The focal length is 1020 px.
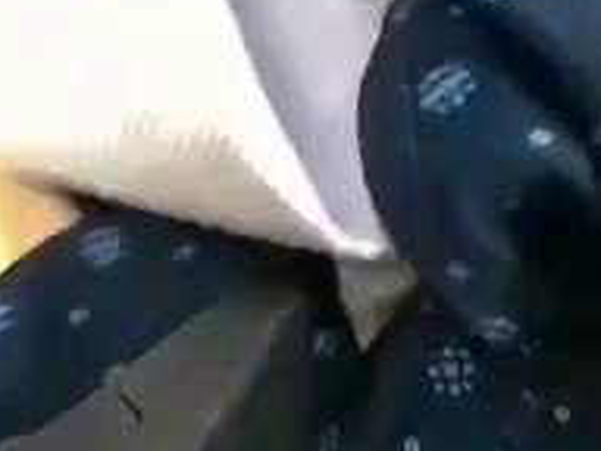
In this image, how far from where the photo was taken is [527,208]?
0.288 feet

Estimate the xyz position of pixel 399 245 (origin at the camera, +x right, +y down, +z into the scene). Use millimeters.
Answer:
(9, 2, 94)

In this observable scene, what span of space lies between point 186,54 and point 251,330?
0.104ft

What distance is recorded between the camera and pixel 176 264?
10.9 cm

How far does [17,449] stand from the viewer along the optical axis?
2.69 inches

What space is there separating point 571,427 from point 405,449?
0.055 ft

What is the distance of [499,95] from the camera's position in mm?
87

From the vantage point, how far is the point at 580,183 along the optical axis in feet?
0.279

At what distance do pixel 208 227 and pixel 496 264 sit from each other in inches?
1.31

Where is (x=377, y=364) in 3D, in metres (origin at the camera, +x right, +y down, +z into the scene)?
(0.008, 0.014, 0.104)

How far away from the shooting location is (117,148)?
0.108 metres

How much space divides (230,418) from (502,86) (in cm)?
3.7

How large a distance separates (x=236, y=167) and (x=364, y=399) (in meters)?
0.027

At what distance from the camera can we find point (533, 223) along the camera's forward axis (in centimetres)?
8.9

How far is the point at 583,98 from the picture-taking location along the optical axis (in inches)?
3.32

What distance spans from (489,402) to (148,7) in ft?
0.176

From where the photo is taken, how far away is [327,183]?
98mm

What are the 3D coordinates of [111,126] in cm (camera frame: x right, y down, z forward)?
(-2.0, -1.0, 10.8)
